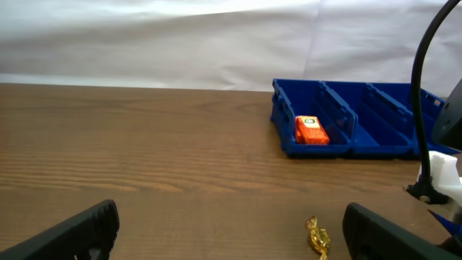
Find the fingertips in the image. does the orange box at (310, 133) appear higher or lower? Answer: In the image, the orange box at (310, 133) appears higher than the fingertips.
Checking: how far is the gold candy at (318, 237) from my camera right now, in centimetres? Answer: Depth: 25.6cm.
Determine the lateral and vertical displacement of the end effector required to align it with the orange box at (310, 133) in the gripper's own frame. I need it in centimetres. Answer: The sideways and vertical offset from the gripper's axis to the orange box at (310, 133) is 11.8cm to the right and 9.7cm down.
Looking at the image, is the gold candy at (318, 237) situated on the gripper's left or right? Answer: For the gold candy at (318, 237), it's right.
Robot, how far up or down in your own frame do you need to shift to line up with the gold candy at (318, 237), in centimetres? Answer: You need 14.5cm down.
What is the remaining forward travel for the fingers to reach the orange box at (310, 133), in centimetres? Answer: Around 27.0cm forward.
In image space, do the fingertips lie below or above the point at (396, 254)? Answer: The fingertips appear above the point at (396, 254) in the photo.
